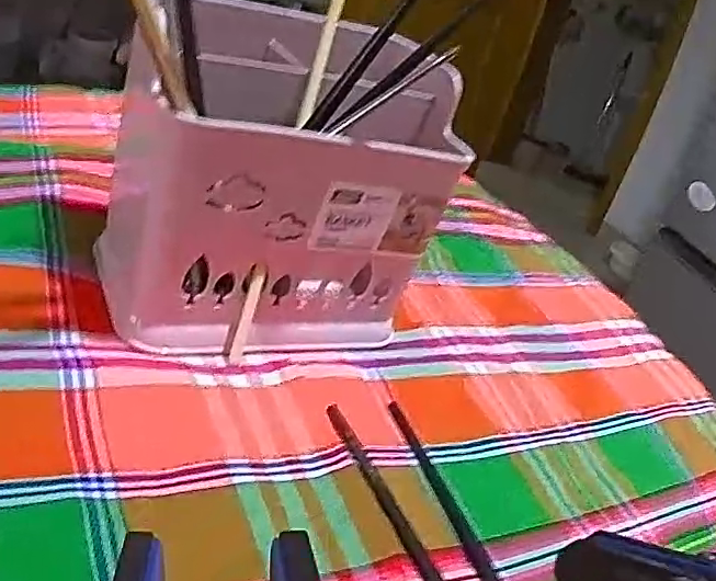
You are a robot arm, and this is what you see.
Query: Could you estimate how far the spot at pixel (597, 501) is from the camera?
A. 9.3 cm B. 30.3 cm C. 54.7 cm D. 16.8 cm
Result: B. 30.3 cm
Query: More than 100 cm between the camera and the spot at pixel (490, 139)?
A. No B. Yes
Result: B. Yes
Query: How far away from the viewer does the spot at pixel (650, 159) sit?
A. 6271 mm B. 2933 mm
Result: B. 2933 mm
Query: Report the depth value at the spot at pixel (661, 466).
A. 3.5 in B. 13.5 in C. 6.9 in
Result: B. 13.5 in
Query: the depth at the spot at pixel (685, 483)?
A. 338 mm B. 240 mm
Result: A. 338 mm
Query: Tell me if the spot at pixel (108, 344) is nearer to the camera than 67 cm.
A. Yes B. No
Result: A. Yes
